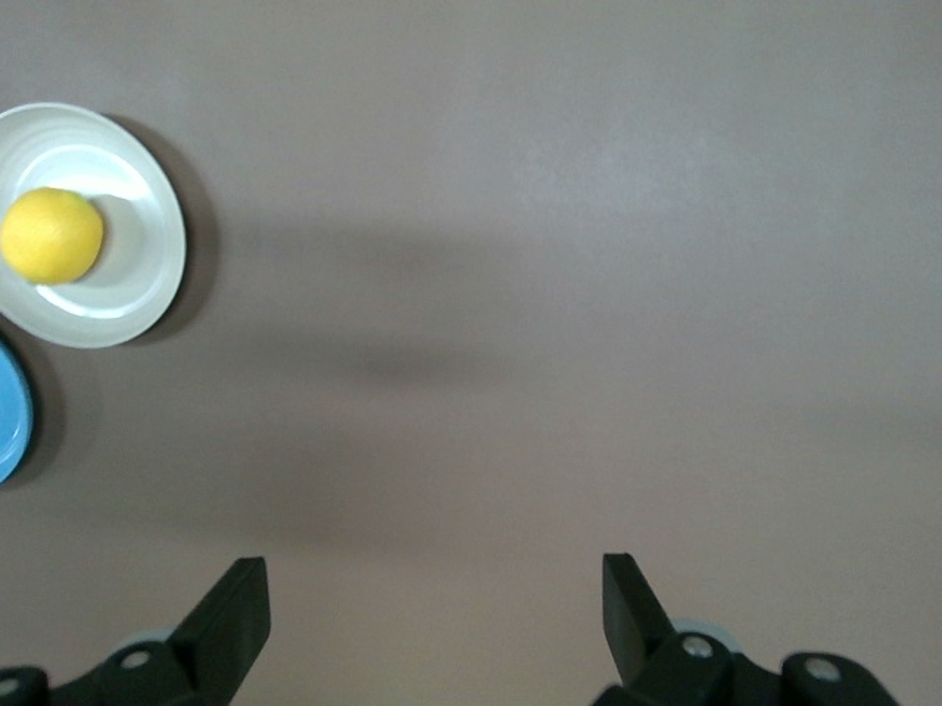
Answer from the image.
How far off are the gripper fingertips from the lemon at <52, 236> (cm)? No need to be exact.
45 centimeters.
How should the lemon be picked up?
Close the fingers gently around its sides and lift straight up, without pushing on the plate.
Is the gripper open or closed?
Wide open
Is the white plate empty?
No, the white plate has a lemon on it.
